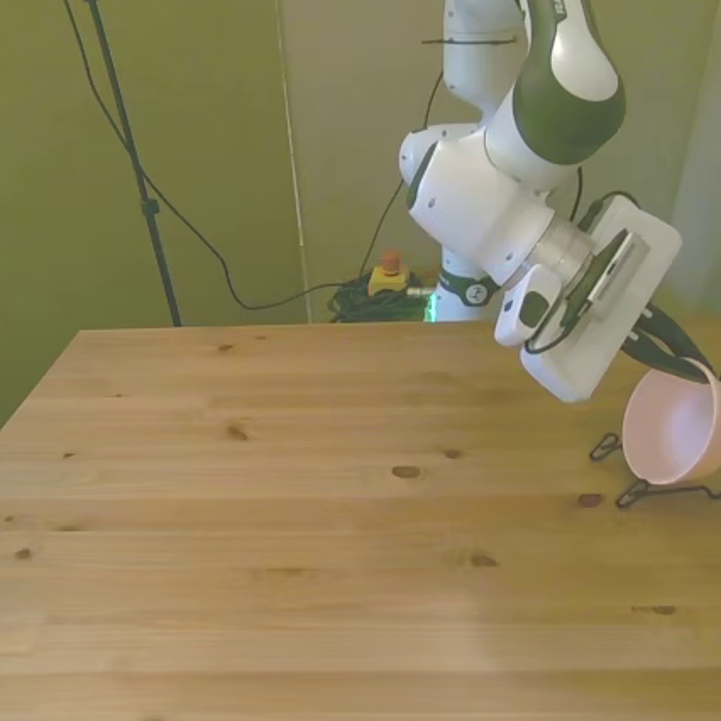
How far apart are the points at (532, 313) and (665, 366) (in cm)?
15.0
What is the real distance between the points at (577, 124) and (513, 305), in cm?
16.7
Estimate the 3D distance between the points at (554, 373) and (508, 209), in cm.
15.6
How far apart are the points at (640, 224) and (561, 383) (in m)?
0.177
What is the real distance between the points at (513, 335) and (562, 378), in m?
0.060
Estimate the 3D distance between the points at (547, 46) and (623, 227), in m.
0.182
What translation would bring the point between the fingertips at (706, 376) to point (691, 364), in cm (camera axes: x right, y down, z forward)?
-2.1, -1.1, -1.2
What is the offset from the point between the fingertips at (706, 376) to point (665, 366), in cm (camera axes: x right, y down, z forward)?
-4.4, -1.0, -0.9
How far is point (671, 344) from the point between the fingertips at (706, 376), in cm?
5.1
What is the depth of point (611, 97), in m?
0.562
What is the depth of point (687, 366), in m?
0.644
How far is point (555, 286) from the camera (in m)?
0.610
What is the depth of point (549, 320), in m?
0.618
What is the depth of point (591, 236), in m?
0.656
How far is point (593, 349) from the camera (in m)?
0.628
